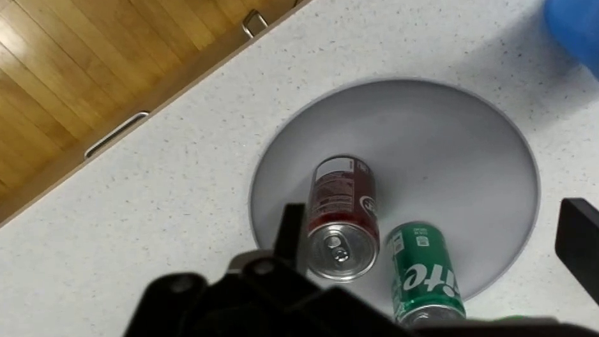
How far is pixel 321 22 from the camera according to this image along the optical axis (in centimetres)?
35.7

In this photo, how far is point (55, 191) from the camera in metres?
0.452

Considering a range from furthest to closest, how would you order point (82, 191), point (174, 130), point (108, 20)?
point (108, 20), point (82, 191), point (174, 130)

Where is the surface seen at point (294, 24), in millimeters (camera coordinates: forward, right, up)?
(359, -3, 111)

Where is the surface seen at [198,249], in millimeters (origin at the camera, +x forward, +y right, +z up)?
(475, -98, -81)

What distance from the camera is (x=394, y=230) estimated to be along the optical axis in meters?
0.440

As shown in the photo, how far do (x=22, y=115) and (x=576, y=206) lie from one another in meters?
1.525

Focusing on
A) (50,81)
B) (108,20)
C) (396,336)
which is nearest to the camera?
(396,336)

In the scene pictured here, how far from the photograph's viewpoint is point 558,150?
0.394 meters

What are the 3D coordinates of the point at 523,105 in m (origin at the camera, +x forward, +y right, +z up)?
(0.376, 0.189, 0.053)

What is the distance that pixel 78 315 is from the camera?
20.89 inches

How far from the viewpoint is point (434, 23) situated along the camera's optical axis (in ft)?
1.150

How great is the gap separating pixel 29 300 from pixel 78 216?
13.5cm

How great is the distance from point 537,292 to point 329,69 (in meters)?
0.328

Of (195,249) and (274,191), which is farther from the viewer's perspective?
(195,249)

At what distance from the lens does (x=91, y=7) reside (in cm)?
122.4

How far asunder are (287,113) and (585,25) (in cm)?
22.8

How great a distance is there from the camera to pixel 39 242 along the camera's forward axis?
48.3 cm

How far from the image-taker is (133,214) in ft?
1.505

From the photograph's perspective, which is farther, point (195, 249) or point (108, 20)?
point (108, 20)

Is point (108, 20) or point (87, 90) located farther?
point (87, 90)

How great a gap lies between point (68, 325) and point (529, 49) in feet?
1.776

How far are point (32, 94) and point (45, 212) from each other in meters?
1.047
